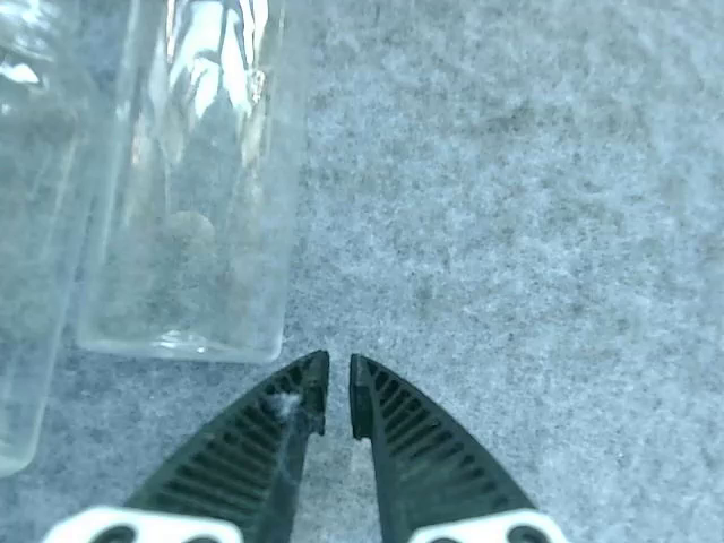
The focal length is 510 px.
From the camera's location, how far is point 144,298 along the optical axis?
0.131 meters

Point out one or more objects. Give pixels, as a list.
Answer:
- clear bottle [198, 204]

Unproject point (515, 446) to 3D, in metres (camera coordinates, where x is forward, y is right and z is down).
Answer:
(0.135, 0.037, 0.046)

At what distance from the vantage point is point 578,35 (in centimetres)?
15.0

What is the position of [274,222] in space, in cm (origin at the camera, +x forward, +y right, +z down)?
(13.6, -2.7, -1.3)

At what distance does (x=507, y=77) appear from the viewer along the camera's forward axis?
0.147m

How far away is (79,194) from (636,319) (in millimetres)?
153

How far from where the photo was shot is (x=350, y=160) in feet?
0.459

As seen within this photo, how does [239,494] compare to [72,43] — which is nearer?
[239,494]

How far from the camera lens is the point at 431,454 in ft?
0.298

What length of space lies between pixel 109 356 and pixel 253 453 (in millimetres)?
60

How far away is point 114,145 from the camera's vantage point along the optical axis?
0.135 metres

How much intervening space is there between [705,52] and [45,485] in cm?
21.7

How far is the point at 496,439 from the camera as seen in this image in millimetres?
135

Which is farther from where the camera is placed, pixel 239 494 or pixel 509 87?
pixel 509 87

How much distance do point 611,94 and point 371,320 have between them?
96 millimetres

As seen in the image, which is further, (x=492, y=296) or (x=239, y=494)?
(x=492, y=296)

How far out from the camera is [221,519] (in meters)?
0.078
